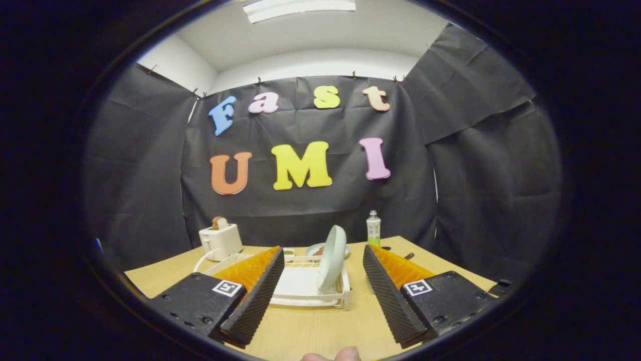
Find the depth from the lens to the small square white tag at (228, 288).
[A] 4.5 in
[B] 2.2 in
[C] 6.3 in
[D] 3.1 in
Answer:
B
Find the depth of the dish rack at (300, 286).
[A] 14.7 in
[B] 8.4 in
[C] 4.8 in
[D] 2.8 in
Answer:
A
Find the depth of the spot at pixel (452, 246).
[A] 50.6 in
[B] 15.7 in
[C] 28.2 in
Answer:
C
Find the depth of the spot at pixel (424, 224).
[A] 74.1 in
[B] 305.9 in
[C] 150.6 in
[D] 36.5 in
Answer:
D
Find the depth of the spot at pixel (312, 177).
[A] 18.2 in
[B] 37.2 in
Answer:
B
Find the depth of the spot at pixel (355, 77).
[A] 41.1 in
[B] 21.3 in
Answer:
A
